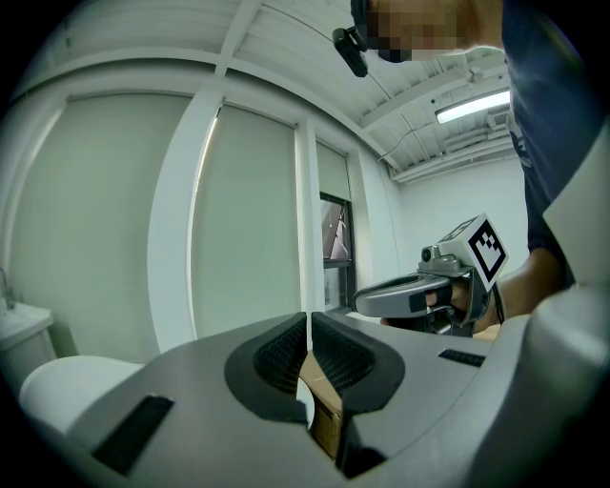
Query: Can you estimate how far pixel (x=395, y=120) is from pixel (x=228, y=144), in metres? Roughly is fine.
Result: 1.98 m
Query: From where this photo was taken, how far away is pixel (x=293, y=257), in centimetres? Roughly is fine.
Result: 113 cm
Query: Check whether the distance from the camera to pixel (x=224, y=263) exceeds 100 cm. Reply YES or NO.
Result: NO
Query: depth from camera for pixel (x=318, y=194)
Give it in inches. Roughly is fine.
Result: 44 in
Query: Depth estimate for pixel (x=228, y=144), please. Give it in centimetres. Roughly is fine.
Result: 88 cm
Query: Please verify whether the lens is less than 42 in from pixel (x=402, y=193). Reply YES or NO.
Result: NO
